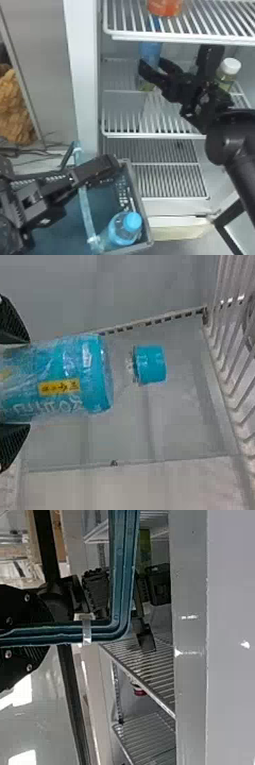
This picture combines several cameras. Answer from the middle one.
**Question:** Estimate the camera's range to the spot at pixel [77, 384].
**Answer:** 14.8 cm

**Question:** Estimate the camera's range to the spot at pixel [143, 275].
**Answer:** 26.8 cm

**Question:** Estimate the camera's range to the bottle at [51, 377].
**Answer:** 14.9 cm

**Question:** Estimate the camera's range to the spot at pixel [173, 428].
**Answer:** 31.5 cm

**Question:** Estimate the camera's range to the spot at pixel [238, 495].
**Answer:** 25.4 cm

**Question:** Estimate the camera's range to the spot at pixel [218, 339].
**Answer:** 28.8 cm

